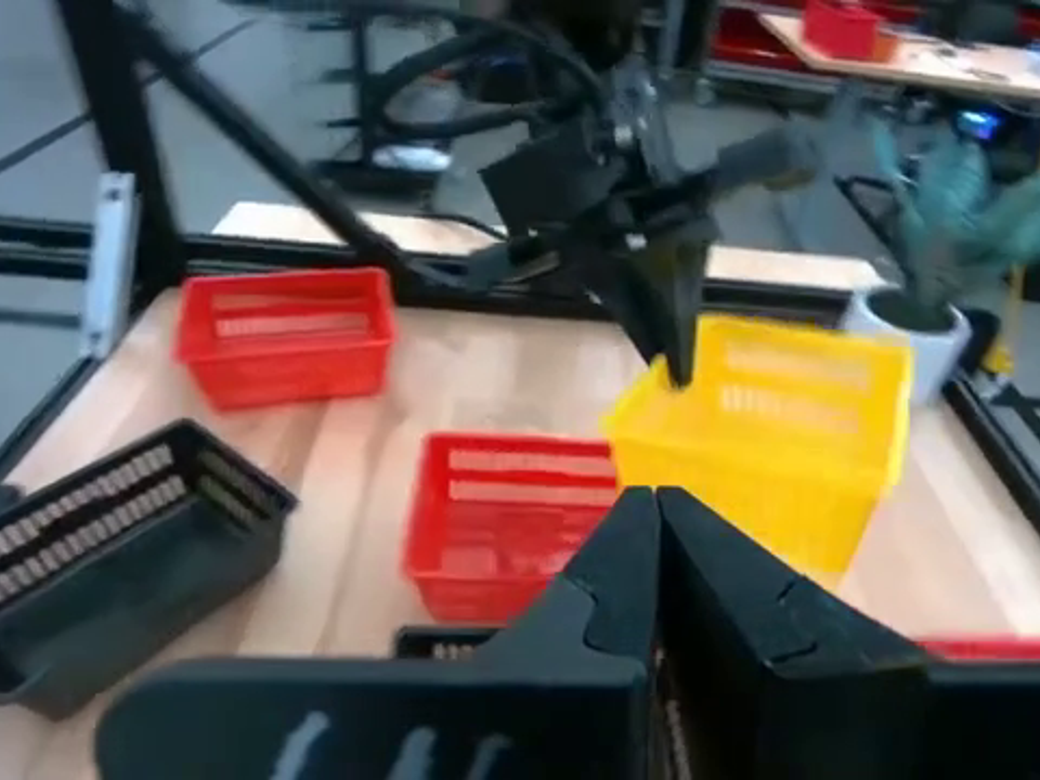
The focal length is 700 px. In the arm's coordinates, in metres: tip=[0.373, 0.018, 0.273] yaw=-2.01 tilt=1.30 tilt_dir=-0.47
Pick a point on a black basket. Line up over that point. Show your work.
Black basket: at (63, 586)
Spot straight below the gripper: below the image
Error right in the image ≈ -0.277 m
Error up in the image ≈ 0.173 m
Image right, in the arm's axes = (cos(yaw), sin(yaw)) = (cos(-2.01), sin(-2.01)) = (-0.425, -0.905)
Image up, in the arm's axes = (-sin(yaw), cos(yaw)) = (0.905, -0.425)
Move = error right × image right + error up × image up = -0.277 × (-0.425, -0.905) + 0.173 × (0.905, -0.425) = (0.274, 0.177) m
Goal = tip + move = (0.373, 0.018) + (0.274, 0.177) = (0.647, 0.195) m
Length of the move = √(0.274² + 0.177²) = 0.326 m
Already lined up (within 0.02 m)? 0.326 ≥ 0.02, so no
